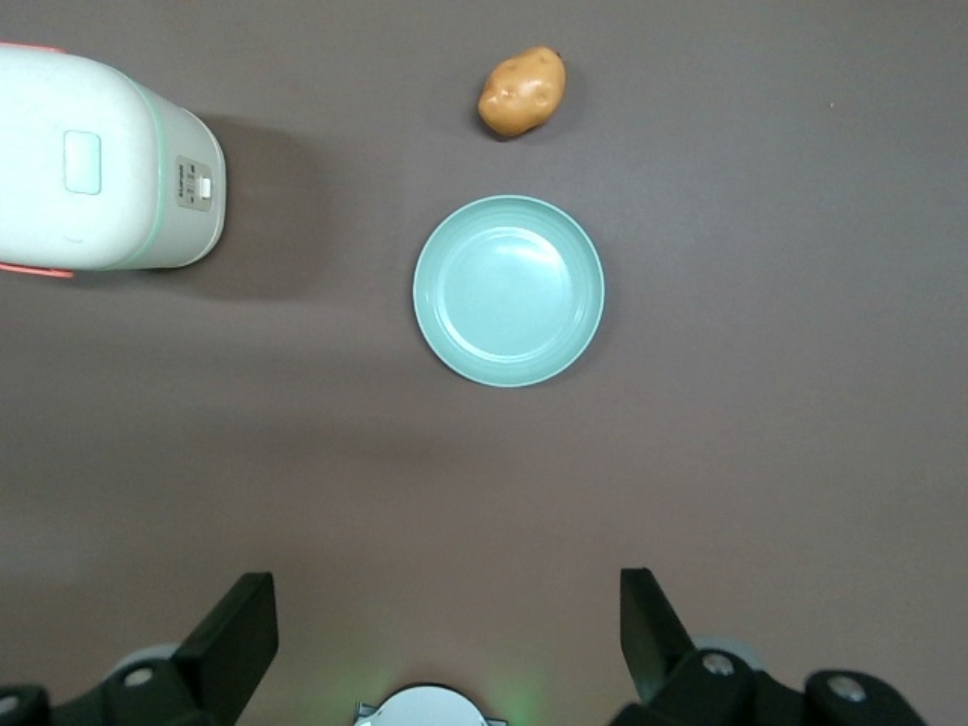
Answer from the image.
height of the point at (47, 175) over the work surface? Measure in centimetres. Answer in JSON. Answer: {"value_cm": 18.2}
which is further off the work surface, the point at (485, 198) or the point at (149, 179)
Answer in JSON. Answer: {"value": "point at (149, 179)"}
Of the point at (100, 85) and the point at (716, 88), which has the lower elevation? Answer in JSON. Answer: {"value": "point at (716, 88)"}
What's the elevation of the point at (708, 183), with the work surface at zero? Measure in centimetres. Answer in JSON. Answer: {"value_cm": 0.0}
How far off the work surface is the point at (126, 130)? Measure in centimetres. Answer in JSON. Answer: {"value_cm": 17.4}
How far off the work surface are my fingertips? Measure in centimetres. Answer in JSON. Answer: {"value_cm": 48.8}
